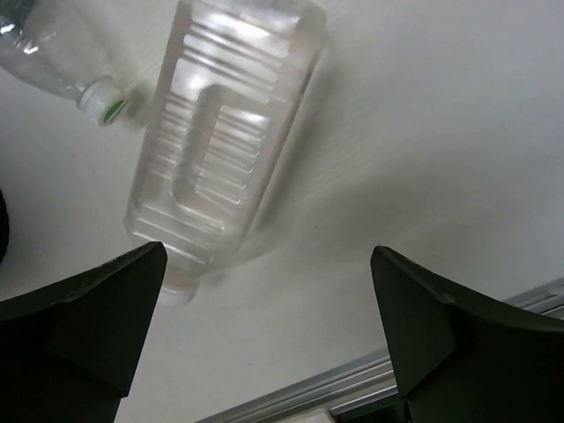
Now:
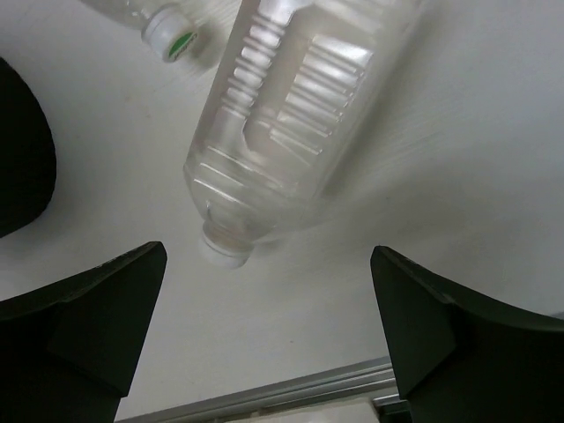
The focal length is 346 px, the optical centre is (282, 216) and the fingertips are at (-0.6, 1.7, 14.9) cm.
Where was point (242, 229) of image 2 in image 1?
[185, 270]
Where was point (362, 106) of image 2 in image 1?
[272, 157]
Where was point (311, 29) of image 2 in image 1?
[217, 101]
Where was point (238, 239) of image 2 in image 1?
[183, 279]
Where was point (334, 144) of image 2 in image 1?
[252, 193]
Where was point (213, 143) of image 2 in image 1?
[146, 200]
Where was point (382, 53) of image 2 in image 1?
[279, 117]
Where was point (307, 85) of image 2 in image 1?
[221, 146]
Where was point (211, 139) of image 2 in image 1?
[144, 197]
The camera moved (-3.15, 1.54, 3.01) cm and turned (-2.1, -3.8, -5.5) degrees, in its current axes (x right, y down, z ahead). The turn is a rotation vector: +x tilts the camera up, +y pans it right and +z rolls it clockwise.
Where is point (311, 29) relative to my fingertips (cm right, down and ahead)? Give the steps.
In image 1: (217, 101)
Lens distortion: small
With the camera's turn undone = (217, 101) rotated by (2.1, 3.8, 5.5) degrees = (252, 83)
Disparity in x = 252 - 311 = -59 px
Pixels from centre = 252 - 282 = -30 px
Depth = (focal length · move right - pixels from centre · move ahead) / disparity = (346 · (-3.15) - (-30) · 3.01) / (-59) = (-1089.9 - (-90.3)) / (-59) = -999.6 / (-59) = 16.9 cm
Right of the camera = (x - centre x) · depth / focal length = (311 - 282) · 16.9 / 346 = 1.4 cm
Down from the camera = (y - centre y) · depth / focal length = (29 - 216) · 16.9 / 346 = -9.1 cm
Offset = (right, down, depth) - fingertips = (1.4, -9.1, 16.9) - (-0.6, 1.7, 14.9) = (2.0, -10.8, 2.0) cm
Between the fingers? no
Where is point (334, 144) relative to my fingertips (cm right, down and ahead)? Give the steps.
In image 1: (252, 193)
Lens distortion: small
With the camera's turn undone = (252, 193) rotated by (2.1, 3.8, 5.5) degrees = (278, 179)
Disparity in x = 278 - 334 = -56 px
Pixels from centre = 278 - 282 = -4 px
Depth = (focal length · move right - pixels from centre · move ahead) / disparity = (346 · (-3.15) - (-4) · 3.01) / (-56) = (-1089.9 - (-12.04)) / (-56) = -1077.86 / (-56) = 19.2 cm
Right of the camera = (x - centre x) · depth / focal length = (334 - 282) · 19.2 / 346 = 2.9 cm
Down from the camera = (y - centre y) · depth / focal length = (144 - 216) · 19.2 / 346 = -4.0 cm
Offset = (right, down, depth) - fingertips = (2.9, -4.0, 19.2) - (-0.6, 1.7, 14.9) = (3.5, -5.7, 4.3) cm
Between the fingers? no
